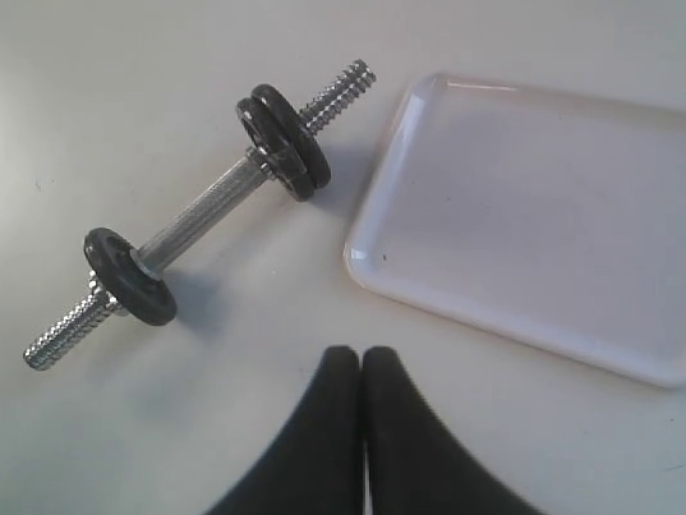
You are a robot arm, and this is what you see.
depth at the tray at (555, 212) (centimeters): 48.9
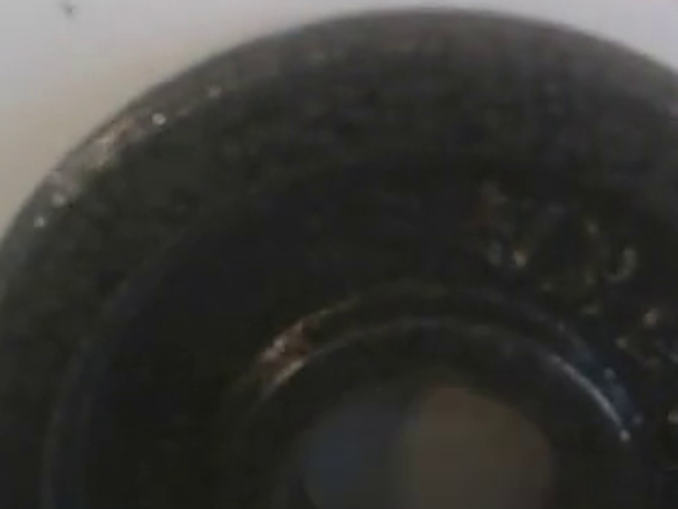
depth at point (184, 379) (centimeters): 11.6
